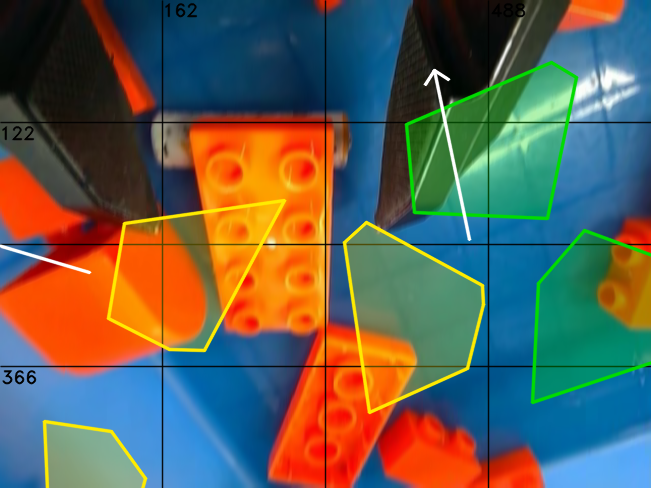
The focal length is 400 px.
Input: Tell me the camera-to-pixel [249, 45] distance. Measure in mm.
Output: 99 mm
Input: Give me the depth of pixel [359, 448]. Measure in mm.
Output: 139 mm
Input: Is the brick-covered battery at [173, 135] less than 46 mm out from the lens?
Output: nope
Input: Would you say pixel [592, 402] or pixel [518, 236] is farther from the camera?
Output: pixel [592, 402]
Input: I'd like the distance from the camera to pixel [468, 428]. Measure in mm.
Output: 156 mm
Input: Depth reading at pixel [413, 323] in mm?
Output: 136 mm
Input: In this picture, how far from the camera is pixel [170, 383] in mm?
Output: 137 mm
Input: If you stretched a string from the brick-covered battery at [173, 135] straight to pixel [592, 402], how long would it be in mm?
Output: 177 mm
